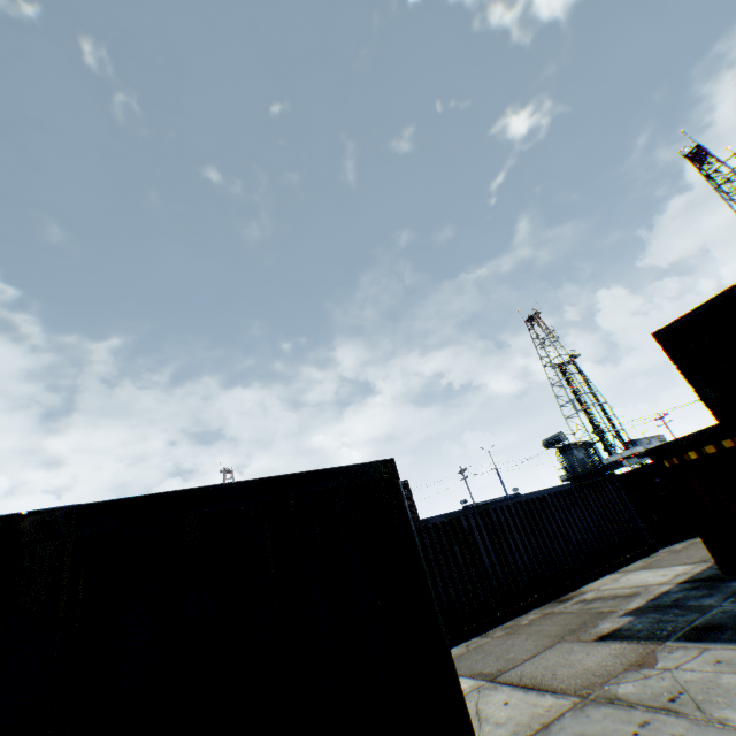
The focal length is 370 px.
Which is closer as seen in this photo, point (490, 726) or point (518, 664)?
point (490, 726)

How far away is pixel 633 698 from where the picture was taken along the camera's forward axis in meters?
4.55

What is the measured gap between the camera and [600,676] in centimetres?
535

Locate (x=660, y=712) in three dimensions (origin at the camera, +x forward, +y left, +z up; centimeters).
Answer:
(411, -327, -385)

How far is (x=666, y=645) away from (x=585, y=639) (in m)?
1.58

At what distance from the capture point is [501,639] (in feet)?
27.9

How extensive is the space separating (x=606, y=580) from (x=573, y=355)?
61.8 meters

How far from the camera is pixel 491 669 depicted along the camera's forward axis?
687 centimetres

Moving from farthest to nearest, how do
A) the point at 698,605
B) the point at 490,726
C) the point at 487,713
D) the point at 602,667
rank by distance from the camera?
1. the point at 698,605
2. the point at 602,667
3. the point at 487,713
4. the point at 490,726

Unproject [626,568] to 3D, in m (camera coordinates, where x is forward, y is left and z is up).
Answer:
(12.29, -8.62, -6.70)

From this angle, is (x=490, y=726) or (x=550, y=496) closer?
(x=490, y=726)

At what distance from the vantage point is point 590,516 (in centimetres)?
1332

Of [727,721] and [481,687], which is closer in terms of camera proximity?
[727,721]

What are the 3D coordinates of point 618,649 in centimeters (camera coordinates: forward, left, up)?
(612, -416, -468)

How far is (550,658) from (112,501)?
7773 millimetres

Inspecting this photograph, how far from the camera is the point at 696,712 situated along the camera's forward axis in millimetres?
3934

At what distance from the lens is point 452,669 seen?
8.79ft

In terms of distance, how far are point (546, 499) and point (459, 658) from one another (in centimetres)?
667

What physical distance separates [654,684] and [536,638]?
3.61m

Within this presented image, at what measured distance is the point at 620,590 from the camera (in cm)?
975

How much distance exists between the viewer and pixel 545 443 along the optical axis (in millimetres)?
29141

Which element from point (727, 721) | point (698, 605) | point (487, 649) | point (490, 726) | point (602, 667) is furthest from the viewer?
point (487, 649)

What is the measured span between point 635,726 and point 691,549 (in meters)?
11.6
